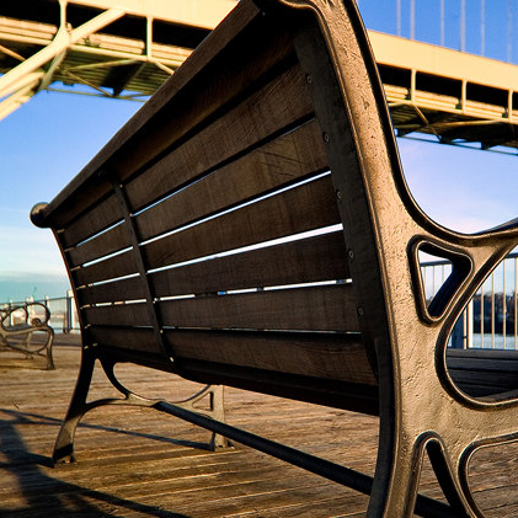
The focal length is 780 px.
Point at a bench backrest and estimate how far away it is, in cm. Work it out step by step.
Pixel: (224, 228)
Edges: (206, 38), (244, 386)
Span in the image = √((244 - 206)² + (386 - 38)²) = 350 px
Real span ≈ 47.3 cm
Distance = focal length · real span / span in the image = 780 · 47.3 / 350 = 105.4 cm
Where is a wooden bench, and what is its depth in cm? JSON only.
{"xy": [352, 316], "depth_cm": 85.3}
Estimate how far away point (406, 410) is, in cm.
79.4
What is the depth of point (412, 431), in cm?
80.1
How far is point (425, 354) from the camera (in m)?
0.798
